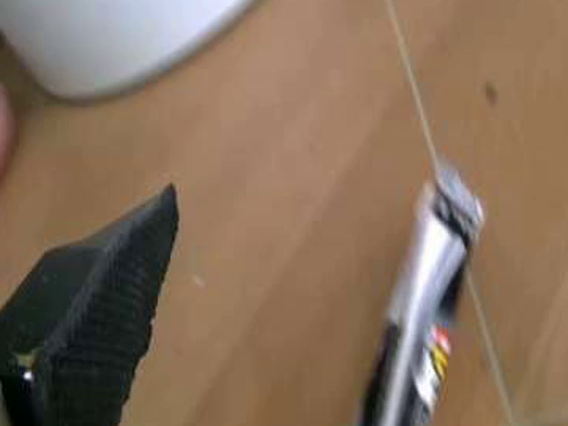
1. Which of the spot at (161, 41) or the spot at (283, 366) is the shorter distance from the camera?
The spot at (283, 366).
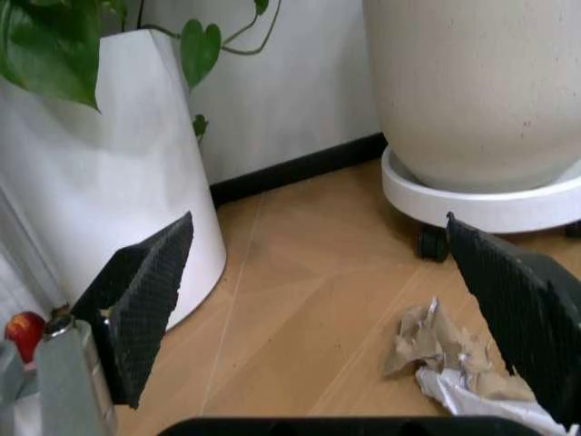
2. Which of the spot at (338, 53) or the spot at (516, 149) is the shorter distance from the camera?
The spot at (516, 149).
